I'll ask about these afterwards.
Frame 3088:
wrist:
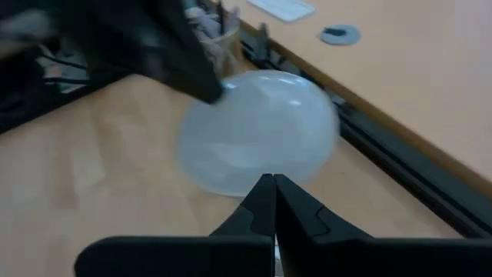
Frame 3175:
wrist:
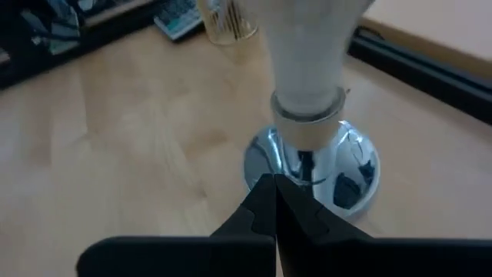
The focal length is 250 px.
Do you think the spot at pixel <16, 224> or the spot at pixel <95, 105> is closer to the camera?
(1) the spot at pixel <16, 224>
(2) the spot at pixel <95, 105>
1
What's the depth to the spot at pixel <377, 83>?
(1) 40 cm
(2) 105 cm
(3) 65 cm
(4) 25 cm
4
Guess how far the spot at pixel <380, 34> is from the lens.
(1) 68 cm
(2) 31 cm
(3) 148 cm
2
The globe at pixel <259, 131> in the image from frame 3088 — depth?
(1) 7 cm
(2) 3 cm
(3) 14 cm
3
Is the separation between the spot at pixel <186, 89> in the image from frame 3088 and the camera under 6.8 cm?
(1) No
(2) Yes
1
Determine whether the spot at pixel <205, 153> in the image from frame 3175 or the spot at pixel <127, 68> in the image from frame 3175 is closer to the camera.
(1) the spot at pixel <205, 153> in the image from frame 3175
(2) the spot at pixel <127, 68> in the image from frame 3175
1
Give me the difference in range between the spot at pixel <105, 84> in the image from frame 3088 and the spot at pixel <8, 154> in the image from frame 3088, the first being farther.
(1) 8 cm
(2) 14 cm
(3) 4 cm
1
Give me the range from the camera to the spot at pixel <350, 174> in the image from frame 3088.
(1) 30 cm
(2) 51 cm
1
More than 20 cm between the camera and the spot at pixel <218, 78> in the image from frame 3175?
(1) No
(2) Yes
2
